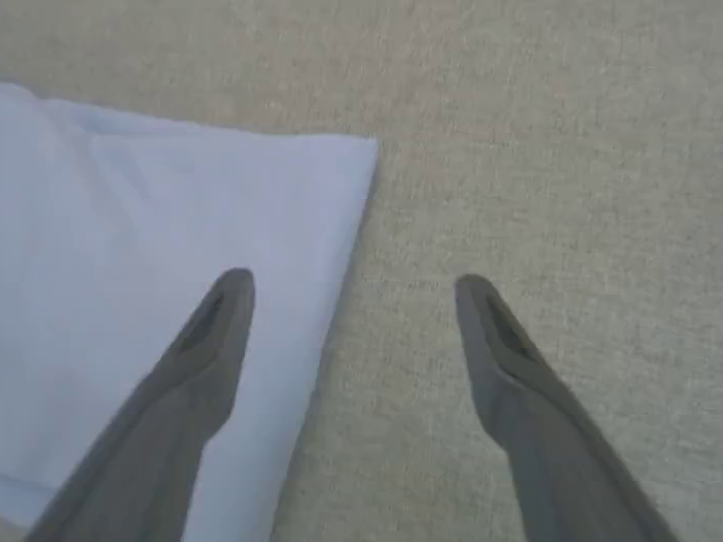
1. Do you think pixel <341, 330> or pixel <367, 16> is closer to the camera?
Pixel <341, 330>
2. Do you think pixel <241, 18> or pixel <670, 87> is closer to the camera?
Pixel <670, 87>
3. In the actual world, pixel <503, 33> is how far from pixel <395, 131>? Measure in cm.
5.9 centimetres
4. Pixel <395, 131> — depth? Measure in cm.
19.7 centimetres
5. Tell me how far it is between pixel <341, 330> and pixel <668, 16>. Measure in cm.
16.9 centimetres
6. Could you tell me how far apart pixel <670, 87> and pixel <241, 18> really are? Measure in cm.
18.2 centimetres
